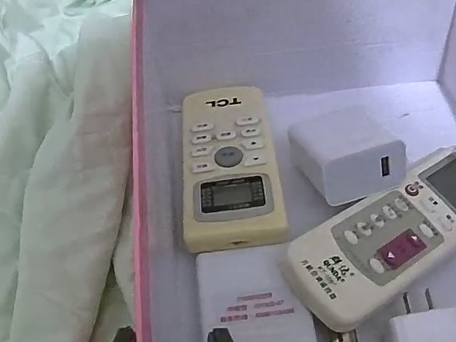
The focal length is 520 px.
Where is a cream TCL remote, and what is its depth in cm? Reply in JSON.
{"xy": [233, 206], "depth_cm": 26.8}
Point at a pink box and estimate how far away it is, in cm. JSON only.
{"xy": [414, 37], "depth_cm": 28.9}
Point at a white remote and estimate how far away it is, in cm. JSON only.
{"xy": [364, 256], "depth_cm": 23.4}
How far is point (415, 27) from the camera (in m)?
0.283
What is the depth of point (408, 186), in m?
0.255
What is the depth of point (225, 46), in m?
0.301
